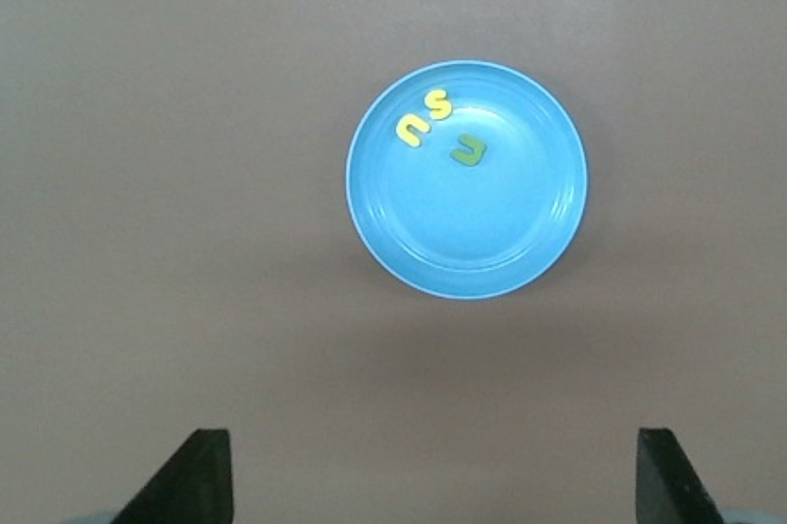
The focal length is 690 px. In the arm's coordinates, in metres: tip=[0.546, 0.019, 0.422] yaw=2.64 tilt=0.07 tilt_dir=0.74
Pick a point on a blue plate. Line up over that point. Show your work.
Blue plate: pixel (468, 176)
Going straight down, the gripper lands at: (479, 179)
Offset right in the image ~ -0.010 m
Offset up in the image ~ 0.003 m
Image right, in the arm's axes = (cos(yaw), sin(yaw)) = (cos(2.64), sin(2.64)) = (-0.877, 0.481)
Image up, in the arm's axes = (-sin(yaw), cos(yaw)) = (-0.481, -0.877)
Move = offset right * image right + offset up * image up = -0.010 * (-0.877, 0.481) + 0.003 * (-0.481, -0.877) = (0.007, -0.007) m
Target = tip + move = (0.546, 0.019) + (0.007, -0.007) = (0.553, 0.012) m
Length of the move = sqrt(0.007**2 + (-0.007)**2) = 0.010 m
Already lined up (within 0.02 m)? 0.010 < 0.02, so yes
